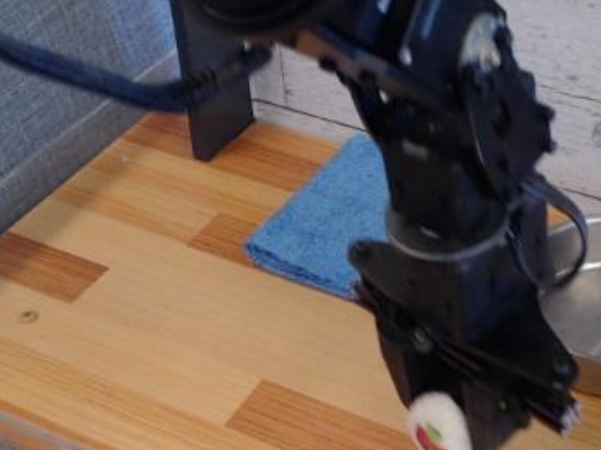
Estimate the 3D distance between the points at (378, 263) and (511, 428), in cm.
8.1
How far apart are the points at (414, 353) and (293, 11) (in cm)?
20.4
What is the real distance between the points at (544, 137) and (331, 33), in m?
0.107
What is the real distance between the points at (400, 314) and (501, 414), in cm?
5.4
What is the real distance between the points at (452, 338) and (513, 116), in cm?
8.9
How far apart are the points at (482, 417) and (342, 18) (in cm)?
18.0
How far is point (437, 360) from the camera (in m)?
0.413
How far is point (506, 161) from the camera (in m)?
0.306
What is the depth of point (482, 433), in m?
0.386
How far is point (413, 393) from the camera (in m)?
0.411
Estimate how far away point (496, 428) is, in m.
0.374
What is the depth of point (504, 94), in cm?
28.9
